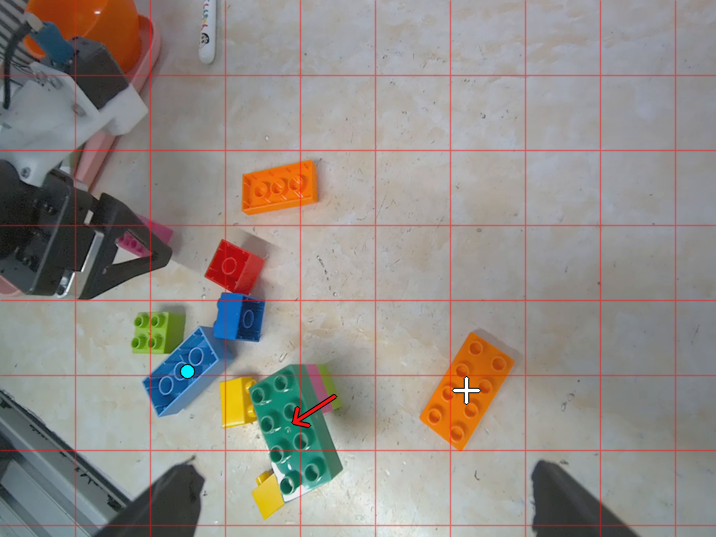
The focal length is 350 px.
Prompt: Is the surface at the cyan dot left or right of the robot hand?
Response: Left

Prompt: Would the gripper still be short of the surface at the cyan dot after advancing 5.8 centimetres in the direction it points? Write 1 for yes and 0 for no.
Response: 1

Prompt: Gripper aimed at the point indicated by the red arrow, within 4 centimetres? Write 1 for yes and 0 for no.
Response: 0

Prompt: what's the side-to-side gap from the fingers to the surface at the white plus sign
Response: Right by 6.2 centimetres

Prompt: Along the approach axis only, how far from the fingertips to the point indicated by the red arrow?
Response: 8.0 centimetres

